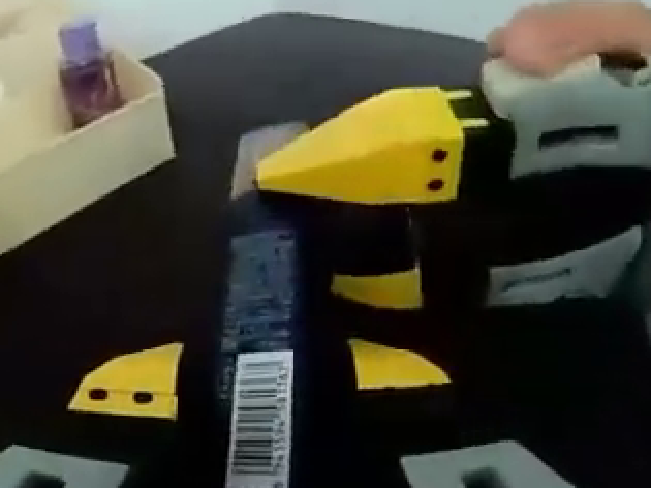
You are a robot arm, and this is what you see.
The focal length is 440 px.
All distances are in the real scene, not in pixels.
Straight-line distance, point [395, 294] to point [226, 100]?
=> Estimated: 29.7 cm.
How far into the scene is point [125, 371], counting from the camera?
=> The camera is 9.0 cm from point [125, 371].
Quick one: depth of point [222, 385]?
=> The depth is 8.9 cm.
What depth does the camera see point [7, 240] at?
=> Estimated at 21.8 cm.
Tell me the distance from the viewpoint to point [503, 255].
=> The camera is 12.9 cm from point [503, 255].
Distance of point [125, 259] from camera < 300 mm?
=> Yep.
